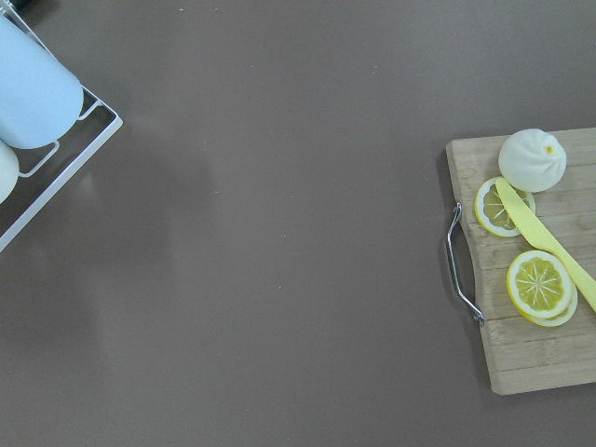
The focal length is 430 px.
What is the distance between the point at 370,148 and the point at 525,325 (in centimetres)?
21.7

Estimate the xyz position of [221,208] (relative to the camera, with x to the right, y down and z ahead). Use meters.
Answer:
(-0.073, -0.017, 0.412)

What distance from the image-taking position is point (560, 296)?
37.9 centimetres

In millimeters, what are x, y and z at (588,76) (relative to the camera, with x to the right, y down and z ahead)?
(310, -160, 461)

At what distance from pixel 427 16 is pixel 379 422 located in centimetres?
41.4

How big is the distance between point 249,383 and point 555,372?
10.65 inches

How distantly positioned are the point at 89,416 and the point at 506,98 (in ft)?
1.639

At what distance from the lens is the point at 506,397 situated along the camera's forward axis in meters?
0.388

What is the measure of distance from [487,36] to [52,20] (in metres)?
0.458

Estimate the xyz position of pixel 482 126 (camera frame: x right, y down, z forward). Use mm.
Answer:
(188, -102, 443)

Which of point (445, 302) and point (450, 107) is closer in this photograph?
point (445, 302)

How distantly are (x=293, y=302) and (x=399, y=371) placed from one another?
0.369 ft

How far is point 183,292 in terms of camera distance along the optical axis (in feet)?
1.291

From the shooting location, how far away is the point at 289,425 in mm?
375

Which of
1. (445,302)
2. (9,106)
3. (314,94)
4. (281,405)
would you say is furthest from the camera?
(314,94)

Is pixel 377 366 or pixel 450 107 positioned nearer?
pixel 377 366

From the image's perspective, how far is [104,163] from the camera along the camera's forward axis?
415mm

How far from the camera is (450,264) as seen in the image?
1.348 ft

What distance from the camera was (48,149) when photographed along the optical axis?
0.407 meters

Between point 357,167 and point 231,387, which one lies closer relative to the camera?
point 231,387

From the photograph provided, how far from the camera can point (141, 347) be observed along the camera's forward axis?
1.253ft

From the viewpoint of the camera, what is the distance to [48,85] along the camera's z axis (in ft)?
1.013

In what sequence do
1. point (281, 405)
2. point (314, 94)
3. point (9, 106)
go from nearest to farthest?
point (9, 106)
point (281, 405)
point (314, 94)
